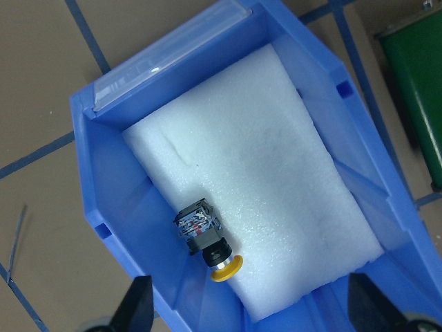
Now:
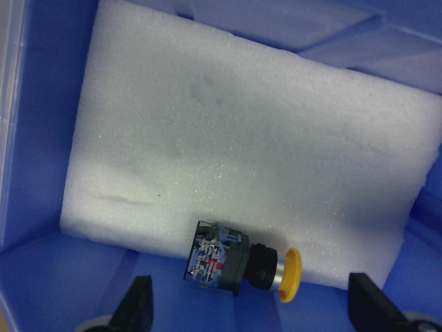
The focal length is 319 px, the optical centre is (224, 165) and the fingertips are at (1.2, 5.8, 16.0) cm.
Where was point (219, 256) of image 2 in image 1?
[204, 226]
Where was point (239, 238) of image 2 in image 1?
[220, 227]
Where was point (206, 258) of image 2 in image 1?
[196, 221]
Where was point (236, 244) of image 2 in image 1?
[217, 228]
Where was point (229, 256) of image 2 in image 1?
[209, 231]
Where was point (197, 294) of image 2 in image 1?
[172, 236]
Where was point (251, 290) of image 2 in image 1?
[199, 258]
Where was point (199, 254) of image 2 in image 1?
[194, 217]
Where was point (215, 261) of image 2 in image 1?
[199, 227]
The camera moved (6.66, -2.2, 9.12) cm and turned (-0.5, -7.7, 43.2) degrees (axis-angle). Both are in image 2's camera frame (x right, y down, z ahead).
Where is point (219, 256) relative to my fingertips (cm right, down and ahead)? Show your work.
In image 1: (204, 226)
Lens distortion: small
Corrected for the turn = (204, 226) rotated by (0.5, 7.7, -43.2) degrees = (290, 206)
Parallax in x = 290 − 219 = 71 px
Pixels from centre = 290 − 224 = 66 px
Depth = (focal length × move right − pixels from centre × move ahead) ÷ parallax = (319 × 6.66 − 66 × 9.12) ÷ 71 = (2124.54 − 601.92) ÷ 71 = 1522.62 ÷ 71 = 21.4 cm
Right of the camera = (x − centre x) × depth ÷ focal length = (219 − 224) × 21.4 ÷ 319 = -0.3 cm
Down from the camera = (y − centre y) × depth ÷ focal length = (256 − 165) × 21.4 ÷ 319 = 6.1 cm
From the fingertips = (right, down, depth) − fingertips = (-0.3, 6.1, 21.4) − (1.2, 5.8, 16.0) = (-1.5, 0.3, 5.4) cm
Would the fingertips close on that exact spot? no
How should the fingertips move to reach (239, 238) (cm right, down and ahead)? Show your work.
In image 1: (220, 227)
Lens distortion: small
Corrected for the turn = (220, 227) rotated by (0.5, 7.7, -43.2) degrees = (302, 195)
Parallax in x = 302 − 239 = 63 px
Pixels from centre = 302 − 224 = 78 px
Depth = (focal length × move right − pixels from centre × move ahead) ÷ parallax = (319 × 6.66 − 78 × 9.12) ÷ 63 = (2124.54 − 711.36) ÷ 63 = 1413.18 ÷ 63 = 22.4 cm
Right of the camera = (x − centre x) × depth ÷ focal length = (239 − 224) × 22.4 ÷ 319 = 1.1 cm
Down from the camera = (y − centre y) × depth ÷ focal length = (238 − 165) × 22.4 ÷ 319 = 5.1 cm
From the fingertips = (right, down, depth) − fingertips = (1.1, 5.1, 22.4) − (1.2, 5.8, 16.0) = (-0.1, -0.7, 6.4) cm
Would the fingertips close on that exact spot? no
